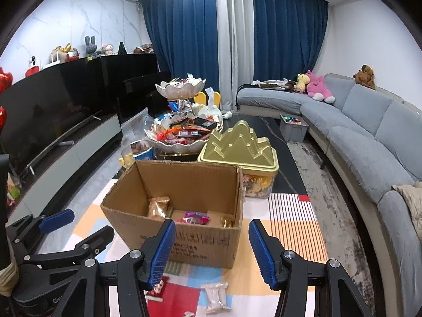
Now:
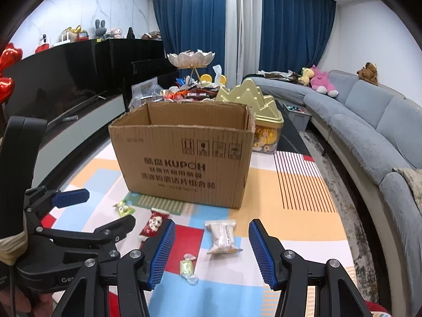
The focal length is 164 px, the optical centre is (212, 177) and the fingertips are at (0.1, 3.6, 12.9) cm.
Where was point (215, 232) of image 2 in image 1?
[209, 296]
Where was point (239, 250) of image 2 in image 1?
[229, 309]
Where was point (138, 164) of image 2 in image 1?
[135, 238]
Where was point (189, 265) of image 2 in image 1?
out of view
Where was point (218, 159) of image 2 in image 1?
[208, 245]
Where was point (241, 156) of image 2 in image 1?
[229, 244]
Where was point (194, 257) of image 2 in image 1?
[192, 313]
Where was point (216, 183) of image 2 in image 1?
[208, 256]
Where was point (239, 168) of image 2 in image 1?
[228, 250]
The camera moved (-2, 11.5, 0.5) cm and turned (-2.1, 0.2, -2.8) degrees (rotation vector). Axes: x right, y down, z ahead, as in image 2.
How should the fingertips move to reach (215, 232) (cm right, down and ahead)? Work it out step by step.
Same point in image 1: (209, 296)
Lens distortion: too large to triangulate
Depth ≈ 23.1 cm
Right of the camera ≈ 0.5 cm
Down from the camera ≈ 7.9 cm
From the fingertips = (right, down, depth) - fingertips = (0.5, 7.9, 23.1) - (0.1, 3.6, 12.9) = (0.4, 4.3, 10.2) cm
Would closing now pinch that exact spot? no
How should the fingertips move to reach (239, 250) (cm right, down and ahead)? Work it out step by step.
Same point in image 1: (229, 309)
Lens distortion: too large to triangulate
Depth ≈ 21.7 cm
Right of the camera ≈ 3.9 cm
Down from the camera ≈ 10.4 cm
From the fingertips = (right, down, depth) - fingertips = (3.9, 10.4, 21.7) - (0.1, 3.6, 12.9) = (3.8, 6.8, 8.8) cm
Would closing now pinch that exact spot? no
